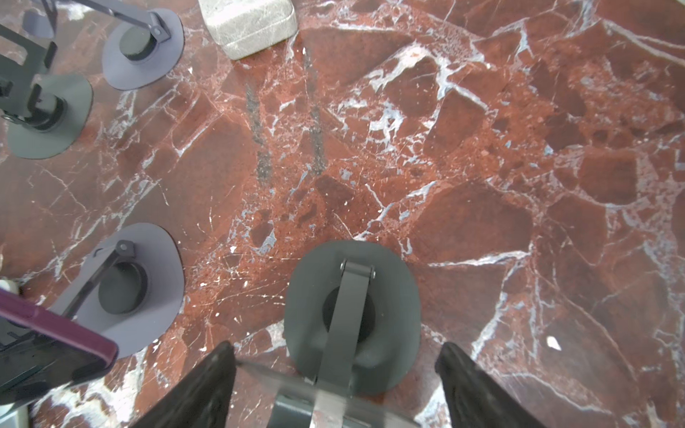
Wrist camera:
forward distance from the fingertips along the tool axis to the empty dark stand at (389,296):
2 in
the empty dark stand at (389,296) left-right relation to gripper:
right
